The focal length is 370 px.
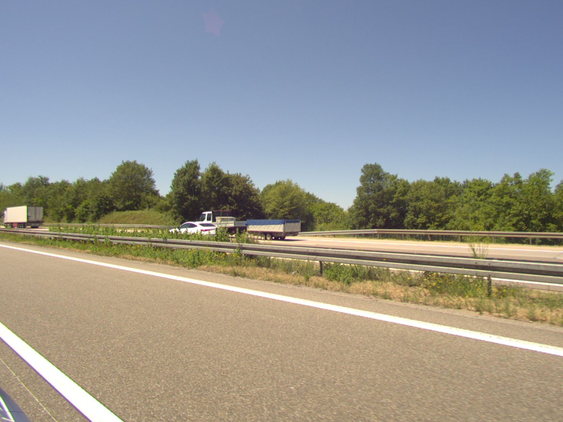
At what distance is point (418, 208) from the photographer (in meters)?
58.3

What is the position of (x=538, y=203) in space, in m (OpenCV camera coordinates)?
(35.54, -1.05, 49.99)

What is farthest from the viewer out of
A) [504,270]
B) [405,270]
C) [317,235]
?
[317,235]

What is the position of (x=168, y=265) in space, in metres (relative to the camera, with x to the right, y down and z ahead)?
(-3.70, 1.73, 12.09)

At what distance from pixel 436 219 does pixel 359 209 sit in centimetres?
1265

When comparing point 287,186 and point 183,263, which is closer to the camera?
point 183,263

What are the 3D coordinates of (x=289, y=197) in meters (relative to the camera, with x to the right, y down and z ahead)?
(1.47, -2.50, 68.57)

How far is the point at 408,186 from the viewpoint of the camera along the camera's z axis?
220ft

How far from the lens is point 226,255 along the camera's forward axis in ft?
37.2

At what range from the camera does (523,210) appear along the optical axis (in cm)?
5248

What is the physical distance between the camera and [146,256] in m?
13.7

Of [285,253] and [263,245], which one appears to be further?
[263,245]

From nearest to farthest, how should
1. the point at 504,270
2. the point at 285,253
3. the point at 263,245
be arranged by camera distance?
the point at 504,270
the point at 285,253
the point at 263,245

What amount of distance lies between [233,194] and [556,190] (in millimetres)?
50170

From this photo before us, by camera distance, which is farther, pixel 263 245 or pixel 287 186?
pixel 287 186

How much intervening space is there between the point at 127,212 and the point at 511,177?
68868 mm

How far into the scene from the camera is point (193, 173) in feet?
216

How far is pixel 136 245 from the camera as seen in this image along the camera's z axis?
15.7 meters

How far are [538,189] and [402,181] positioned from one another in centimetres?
1931

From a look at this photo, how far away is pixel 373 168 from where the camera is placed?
211ft

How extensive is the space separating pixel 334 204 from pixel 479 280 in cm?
6658

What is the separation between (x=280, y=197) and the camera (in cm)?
7049

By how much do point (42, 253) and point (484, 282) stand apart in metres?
17.8
